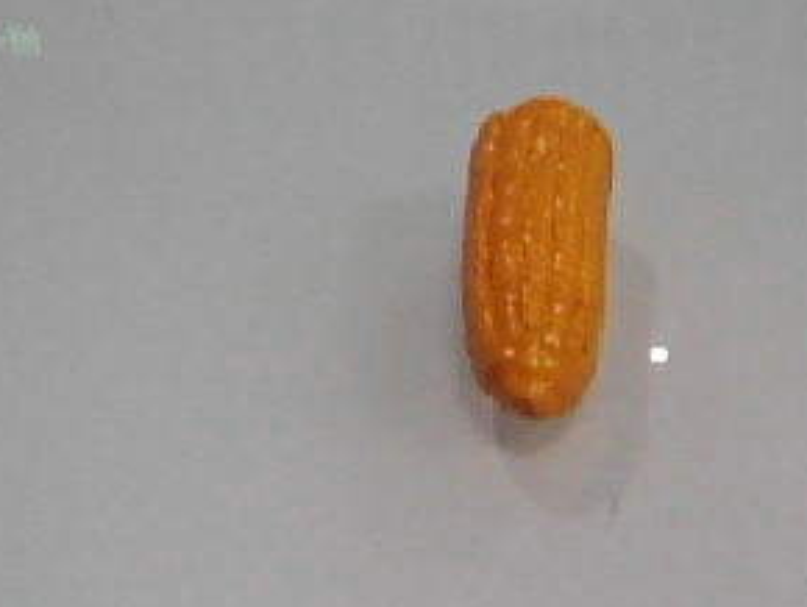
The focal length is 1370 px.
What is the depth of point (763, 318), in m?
0.411
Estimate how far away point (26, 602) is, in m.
0.339
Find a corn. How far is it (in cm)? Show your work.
Pixel: (544, 160)
Endpoints: (462, 253), (604, 260)
Span in pixels = sqrt((604 - 462)^2 + (260 - 253)^2) = 142 px
Real span ≈ 4.0 cm
Distance from the camera = focal length * real span / span in pixels = 1370 * 4.0 / 142 = 38.6 cm
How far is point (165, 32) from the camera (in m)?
0.620
